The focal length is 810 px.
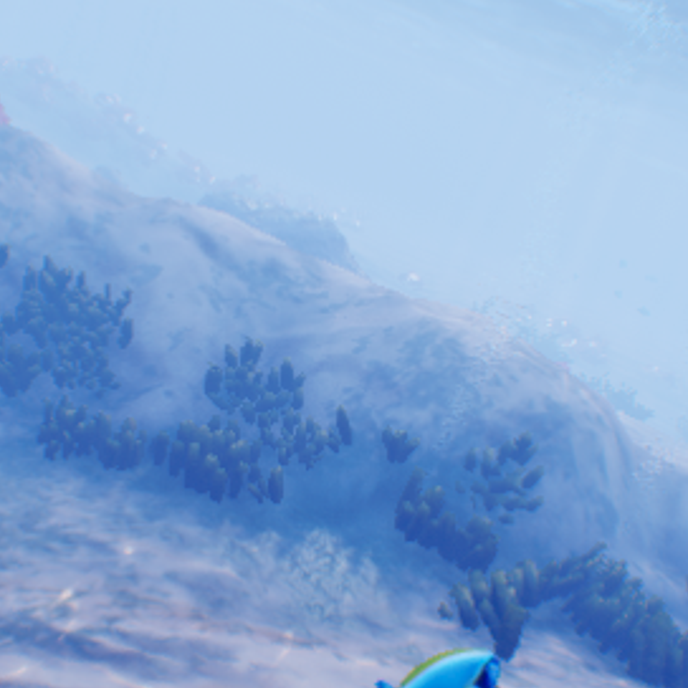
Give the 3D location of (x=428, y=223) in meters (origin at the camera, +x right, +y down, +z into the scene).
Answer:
(7.73, -11.22, 76.11)

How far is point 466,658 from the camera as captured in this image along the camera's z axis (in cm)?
390

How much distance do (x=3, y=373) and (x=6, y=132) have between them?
182 inches

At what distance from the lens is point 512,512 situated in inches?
406

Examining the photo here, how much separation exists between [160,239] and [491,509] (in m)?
6.58

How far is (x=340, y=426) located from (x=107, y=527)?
3.30 m

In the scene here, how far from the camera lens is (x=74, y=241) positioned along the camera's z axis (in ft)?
40.7

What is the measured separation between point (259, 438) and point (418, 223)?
62.3m

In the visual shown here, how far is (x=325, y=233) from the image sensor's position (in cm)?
2354

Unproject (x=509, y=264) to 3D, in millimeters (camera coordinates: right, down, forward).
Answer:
(13472, -6552, 67252)

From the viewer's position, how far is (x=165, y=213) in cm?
1327

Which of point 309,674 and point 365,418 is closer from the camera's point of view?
point 309,674

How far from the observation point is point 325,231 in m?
23.5

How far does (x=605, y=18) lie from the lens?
32.3 m

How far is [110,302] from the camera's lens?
39.2ft

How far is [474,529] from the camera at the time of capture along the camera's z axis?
30.6ft

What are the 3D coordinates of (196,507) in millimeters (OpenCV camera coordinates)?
(-1723, 1877, 9233)

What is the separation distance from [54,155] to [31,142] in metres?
0.41

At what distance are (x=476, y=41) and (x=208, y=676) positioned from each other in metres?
48.6
